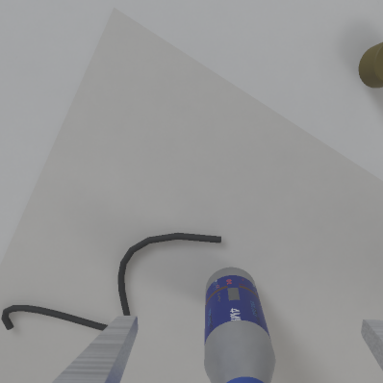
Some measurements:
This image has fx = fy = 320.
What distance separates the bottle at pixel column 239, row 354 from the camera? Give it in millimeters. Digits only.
177
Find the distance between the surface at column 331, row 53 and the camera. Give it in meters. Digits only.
0.234
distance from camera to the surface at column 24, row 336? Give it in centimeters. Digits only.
30.3
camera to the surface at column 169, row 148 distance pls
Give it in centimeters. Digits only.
25.6
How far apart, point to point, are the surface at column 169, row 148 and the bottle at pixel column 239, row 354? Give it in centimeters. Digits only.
15.7
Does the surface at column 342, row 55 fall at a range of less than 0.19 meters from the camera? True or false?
False.
